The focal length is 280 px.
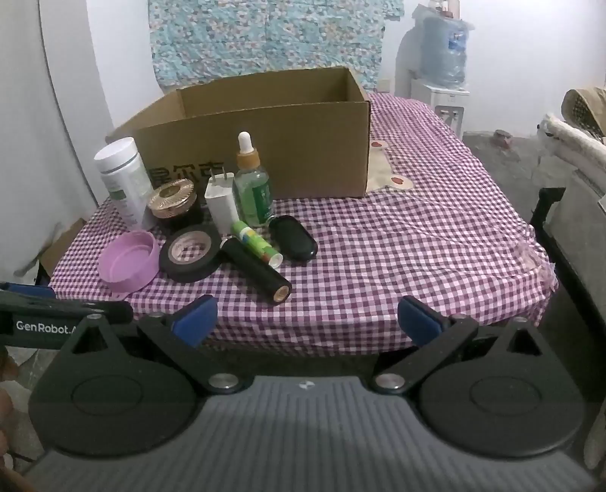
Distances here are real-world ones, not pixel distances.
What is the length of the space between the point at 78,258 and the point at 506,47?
2.134 m

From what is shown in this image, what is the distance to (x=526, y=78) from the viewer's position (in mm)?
1248

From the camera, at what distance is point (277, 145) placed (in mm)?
282

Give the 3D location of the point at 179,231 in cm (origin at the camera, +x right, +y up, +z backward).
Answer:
(-14.4, 0.6, -29.1)

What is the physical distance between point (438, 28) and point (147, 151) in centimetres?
142.8

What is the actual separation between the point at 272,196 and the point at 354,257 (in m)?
0.119

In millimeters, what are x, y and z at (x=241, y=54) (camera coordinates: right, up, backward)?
(-360, 952, -1225)

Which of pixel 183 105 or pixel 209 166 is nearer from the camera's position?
pixel 209 166

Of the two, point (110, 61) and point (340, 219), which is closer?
point (340, 219)

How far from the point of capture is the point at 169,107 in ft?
1.325

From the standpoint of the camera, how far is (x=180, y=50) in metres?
1.143

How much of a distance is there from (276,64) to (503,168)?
135.3cm

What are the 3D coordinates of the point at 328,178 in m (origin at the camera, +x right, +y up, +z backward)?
(0.020, 0.065, -0.310)

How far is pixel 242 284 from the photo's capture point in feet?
0.882

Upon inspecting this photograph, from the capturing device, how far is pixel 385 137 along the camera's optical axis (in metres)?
0.493

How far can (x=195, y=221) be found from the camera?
307 mm

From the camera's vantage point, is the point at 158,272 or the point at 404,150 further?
the point at 404,150

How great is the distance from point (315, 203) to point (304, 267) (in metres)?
0.095

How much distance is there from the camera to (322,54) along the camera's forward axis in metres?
1.270

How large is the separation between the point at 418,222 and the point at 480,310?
0.137m

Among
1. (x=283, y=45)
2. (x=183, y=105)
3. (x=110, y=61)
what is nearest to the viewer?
(x=183, y=105)

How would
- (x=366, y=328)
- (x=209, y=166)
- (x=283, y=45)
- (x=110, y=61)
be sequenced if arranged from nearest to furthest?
(x=366, y=328)
(x=209, y=166)
(x=110, y=61)
(x=283, y=45)

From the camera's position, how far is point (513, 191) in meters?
1.124
